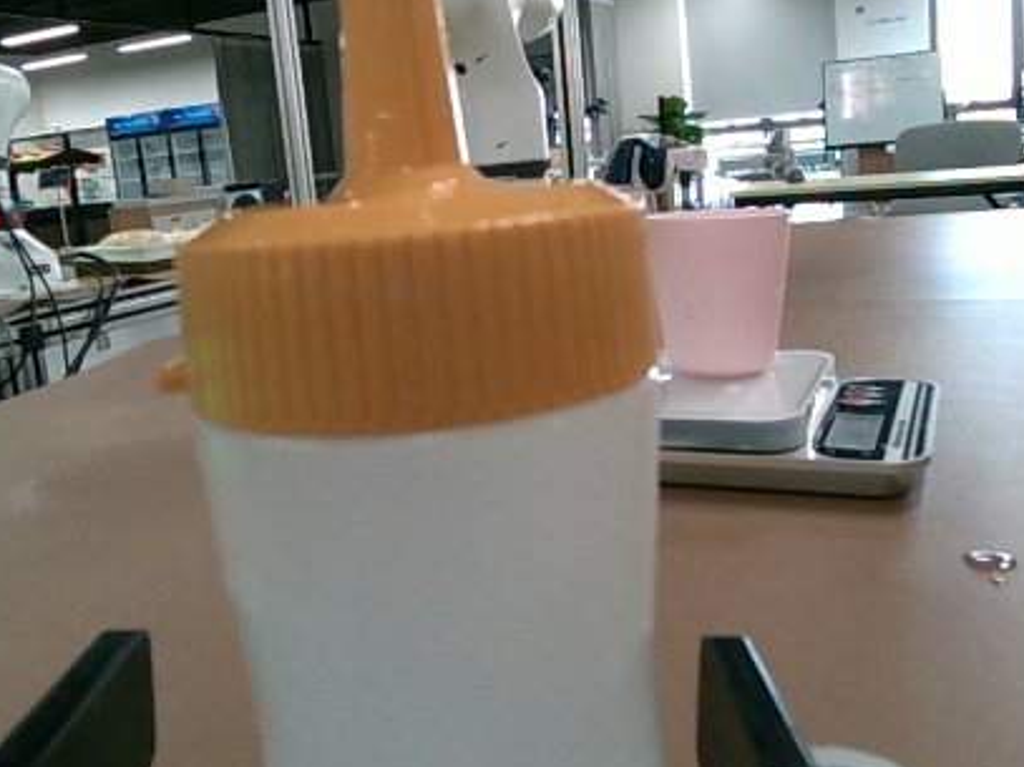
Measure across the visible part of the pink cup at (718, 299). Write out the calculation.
Real size ≈ 8.5 cm
Edges: (718, 212), (718, 375)
Size in pixels = 375 - 212 = 163 px
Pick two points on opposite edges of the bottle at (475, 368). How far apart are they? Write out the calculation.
Real size ≈ 4.8 cm
Edges: (189, 386), (656, 358)
Size in pixels = sqrt((656 - 189)^2 + (386 - 358)^2) = 468 px
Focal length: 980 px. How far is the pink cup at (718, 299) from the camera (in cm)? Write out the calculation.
Distance = focal length * real size / size in pixels = 980 * 8.5 / 163 = 51.1 cm
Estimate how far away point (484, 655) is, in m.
0.09
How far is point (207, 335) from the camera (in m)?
0.10
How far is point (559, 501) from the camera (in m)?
0.09
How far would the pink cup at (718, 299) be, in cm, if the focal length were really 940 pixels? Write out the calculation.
Distance = focal length * real size / size in pixels = 940 * 8.5 / 163 = 49.0 cm
